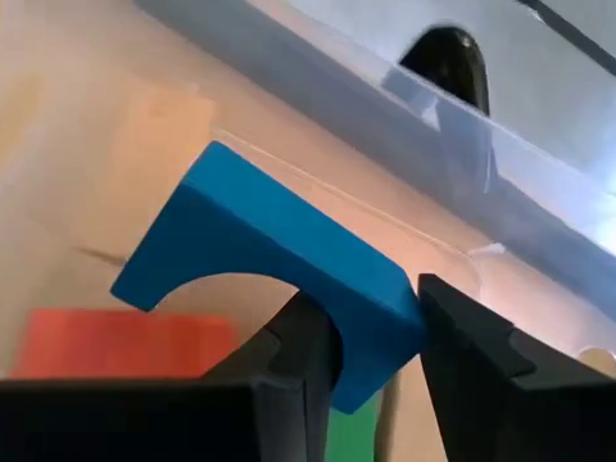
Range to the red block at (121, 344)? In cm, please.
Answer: The camera is 13.3 centimetres from the red block at (121, 344).
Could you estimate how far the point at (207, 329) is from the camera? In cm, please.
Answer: The point at (207, 329) sits about 13.9 centimetres away.
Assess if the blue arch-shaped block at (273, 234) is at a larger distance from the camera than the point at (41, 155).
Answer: No.
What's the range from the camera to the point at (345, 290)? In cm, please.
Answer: Approximately 8.7 centimetres.
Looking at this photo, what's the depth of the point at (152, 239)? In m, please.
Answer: The camera is 0.086 metres from the point at (152, 239).
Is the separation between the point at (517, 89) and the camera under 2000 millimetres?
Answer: Yes.
